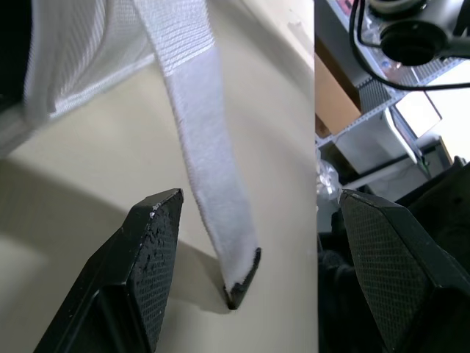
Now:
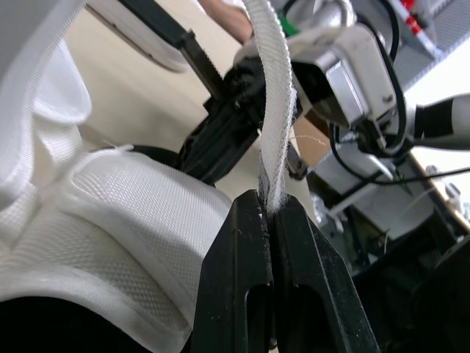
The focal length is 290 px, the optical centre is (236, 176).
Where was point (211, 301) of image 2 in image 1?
on the gripper
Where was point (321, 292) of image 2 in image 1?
on the gripper
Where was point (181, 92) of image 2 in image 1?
out of view
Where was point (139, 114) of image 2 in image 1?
out of view
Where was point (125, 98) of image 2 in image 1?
out of view
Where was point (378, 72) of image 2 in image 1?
out of view
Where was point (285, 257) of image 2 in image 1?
on the gripper
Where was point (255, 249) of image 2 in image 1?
on the gripper
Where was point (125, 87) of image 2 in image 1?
out of view
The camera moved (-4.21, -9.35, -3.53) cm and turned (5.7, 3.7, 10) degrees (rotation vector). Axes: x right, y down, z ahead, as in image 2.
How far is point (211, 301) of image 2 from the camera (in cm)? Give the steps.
Match in image 1: it moves with the camera, so can't triangulate
Depth ≈ 5.6 cm
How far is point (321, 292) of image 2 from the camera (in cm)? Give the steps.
Match in image 1: it moves with the camera, so can't triangulate
Depth ≈ 5.6 cm
